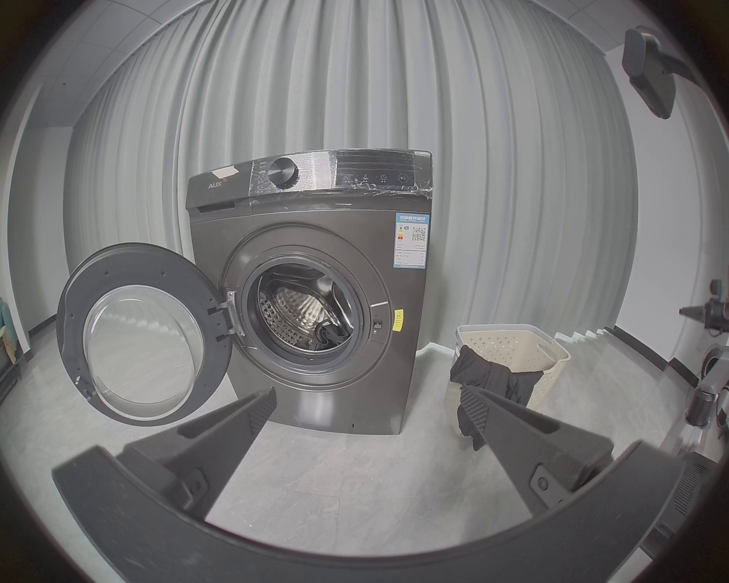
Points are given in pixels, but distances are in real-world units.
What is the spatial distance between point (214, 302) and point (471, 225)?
1.079 meters

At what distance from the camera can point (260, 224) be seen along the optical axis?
0.390 metres

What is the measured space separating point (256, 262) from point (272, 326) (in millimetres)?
238

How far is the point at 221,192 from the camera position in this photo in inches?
14.24

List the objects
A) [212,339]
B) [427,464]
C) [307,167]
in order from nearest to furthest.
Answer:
1. [307,167]
2. [212,339]
3. [427,464]

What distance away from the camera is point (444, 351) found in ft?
3.588

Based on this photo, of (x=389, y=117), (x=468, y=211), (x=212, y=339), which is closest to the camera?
(x=212, y=339)

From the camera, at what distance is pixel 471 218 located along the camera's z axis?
0.872 metres

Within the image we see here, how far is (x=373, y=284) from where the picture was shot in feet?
1.414

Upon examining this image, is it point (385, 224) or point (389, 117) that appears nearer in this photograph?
point (385, 224)

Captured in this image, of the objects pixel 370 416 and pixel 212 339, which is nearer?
pixel 212 339

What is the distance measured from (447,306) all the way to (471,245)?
1.176 feet

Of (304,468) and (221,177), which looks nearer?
(221,177)

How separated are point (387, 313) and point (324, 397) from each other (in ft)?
1.118

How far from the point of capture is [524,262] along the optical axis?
3.009 feet

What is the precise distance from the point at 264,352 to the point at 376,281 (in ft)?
1.260

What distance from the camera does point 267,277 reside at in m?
0.501

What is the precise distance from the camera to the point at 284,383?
0.541 meters

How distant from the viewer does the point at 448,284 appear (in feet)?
3.377

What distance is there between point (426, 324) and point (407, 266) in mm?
766

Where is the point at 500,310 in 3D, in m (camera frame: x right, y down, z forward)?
(0.828, 0.121, 1.051)

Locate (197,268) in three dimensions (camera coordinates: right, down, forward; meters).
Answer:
(-0.402, -0.054, 0.383)

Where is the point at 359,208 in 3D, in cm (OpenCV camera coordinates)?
(-1.0, -16.2, 36.9)
